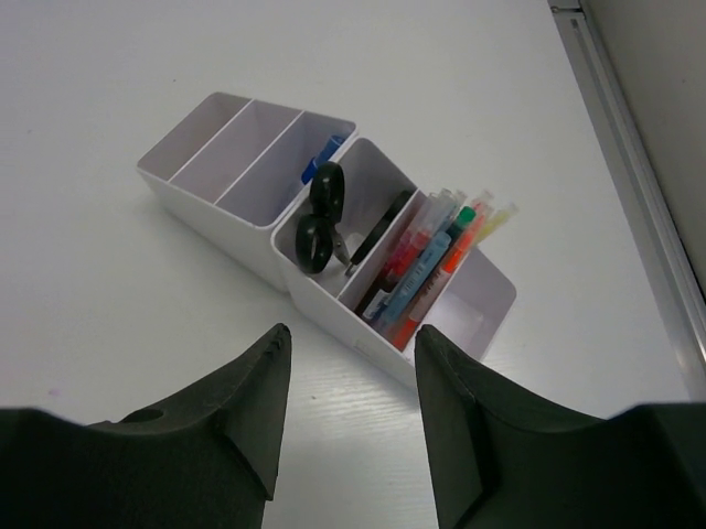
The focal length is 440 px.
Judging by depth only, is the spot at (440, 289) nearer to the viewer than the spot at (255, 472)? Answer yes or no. no
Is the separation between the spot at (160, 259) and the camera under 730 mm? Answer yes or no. yes
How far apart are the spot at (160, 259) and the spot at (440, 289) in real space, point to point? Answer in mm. 241
